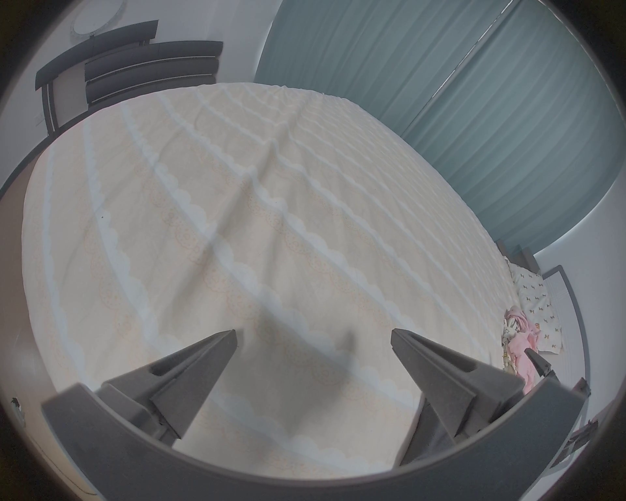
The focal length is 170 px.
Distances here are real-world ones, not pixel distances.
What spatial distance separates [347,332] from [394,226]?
0.193m

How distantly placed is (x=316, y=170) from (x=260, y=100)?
0.924 ft

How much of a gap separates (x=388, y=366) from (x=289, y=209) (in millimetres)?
191

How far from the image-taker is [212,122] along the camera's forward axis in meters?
0.209

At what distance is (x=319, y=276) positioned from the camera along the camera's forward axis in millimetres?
156

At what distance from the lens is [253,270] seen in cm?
13.2

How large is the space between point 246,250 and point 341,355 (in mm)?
120

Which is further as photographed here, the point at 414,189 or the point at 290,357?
the point at 414,189

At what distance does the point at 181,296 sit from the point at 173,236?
0.050 metres

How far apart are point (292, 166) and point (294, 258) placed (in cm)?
14.2

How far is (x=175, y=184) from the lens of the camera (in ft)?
0.446

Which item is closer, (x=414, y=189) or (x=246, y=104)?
(x=246, y=104)

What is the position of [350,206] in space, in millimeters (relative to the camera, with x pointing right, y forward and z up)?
(53, 230, 62)

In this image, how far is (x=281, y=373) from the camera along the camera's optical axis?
0.103 meters

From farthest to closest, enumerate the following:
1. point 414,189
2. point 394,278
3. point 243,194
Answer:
point 414,189 > point 394,278 > point 243,194

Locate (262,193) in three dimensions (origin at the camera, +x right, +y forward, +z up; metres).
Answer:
(-0.054, 0.172, 0.061)

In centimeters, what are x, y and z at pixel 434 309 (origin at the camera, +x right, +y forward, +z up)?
(17.7, 20.5, -8.5)

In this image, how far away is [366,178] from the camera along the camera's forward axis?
0.985 ft

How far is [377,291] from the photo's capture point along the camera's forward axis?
0.176m

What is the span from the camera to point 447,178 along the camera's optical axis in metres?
1.073

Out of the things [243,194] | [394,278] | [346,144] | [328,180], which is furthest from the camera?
[346,144]

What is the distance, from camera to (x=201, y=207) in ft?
0.448
